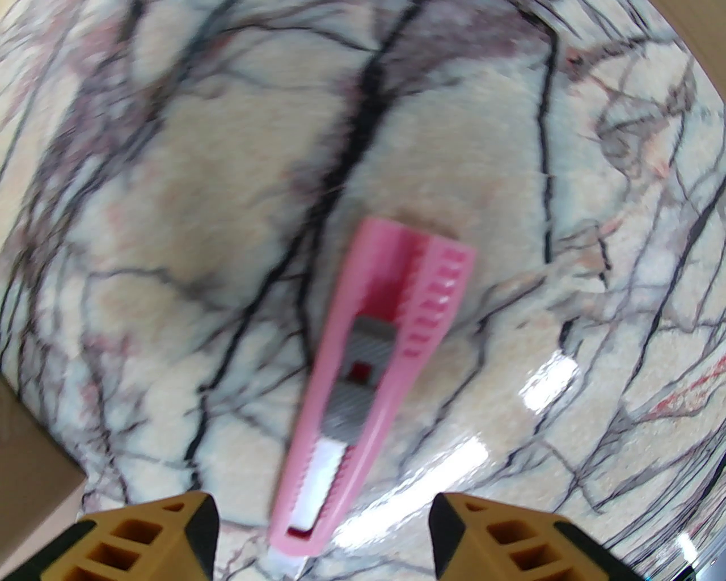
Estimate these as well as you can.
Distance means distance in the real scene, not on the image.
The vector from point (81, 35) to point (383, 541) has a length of 276 millimeters.
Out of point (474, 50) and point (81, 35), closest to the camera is point (474, 50).
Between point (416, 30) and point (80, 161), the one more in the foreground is point (416, 30).
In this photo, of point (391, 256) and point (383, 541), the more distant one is point (383, 541).
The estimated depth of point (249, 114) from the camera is 115 millimeters.
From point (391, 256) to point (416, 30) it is 79 millimeters.
